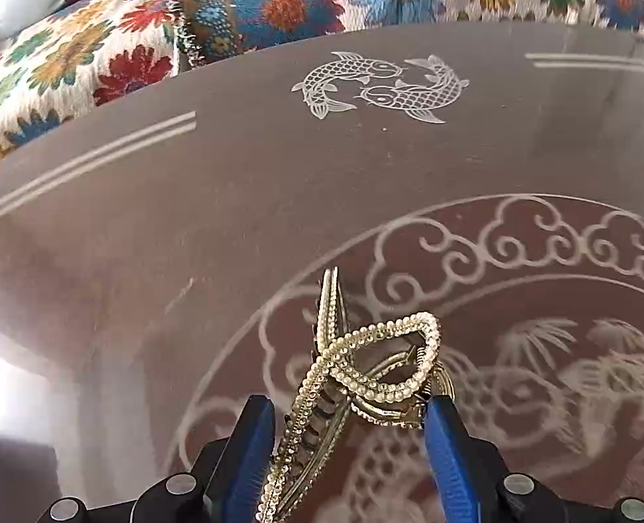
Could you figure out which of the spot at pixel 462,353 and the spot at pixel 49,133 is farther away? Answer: The spot at pixel 49,133.
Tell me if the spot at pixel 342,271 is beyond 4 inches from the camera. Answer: Yes.
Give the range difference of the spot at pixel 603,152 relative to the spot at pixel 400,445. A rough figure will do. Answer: 3 inches.
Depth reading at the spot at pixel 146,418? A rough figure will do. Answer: 6 inches.
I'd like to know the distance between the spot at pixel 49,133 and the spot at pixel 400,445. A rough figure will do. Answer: 14 inches.
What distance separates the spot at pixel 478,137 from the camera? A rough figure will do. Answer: 9 inches.
